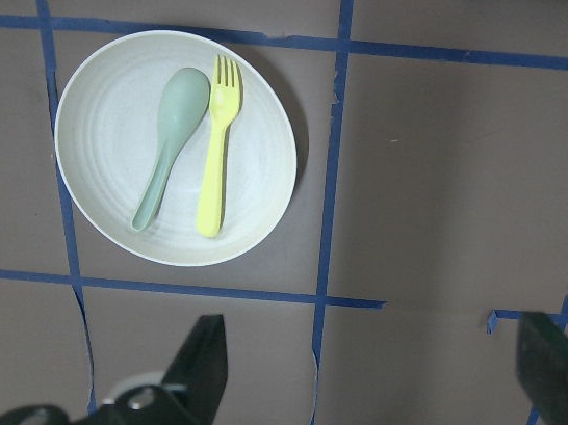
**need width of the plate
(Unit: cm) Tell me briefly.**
About 19.8 cm.

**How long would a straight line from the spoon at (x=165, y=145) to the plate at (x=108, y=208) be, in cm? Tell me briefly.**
The distance is about 7.8 cm.

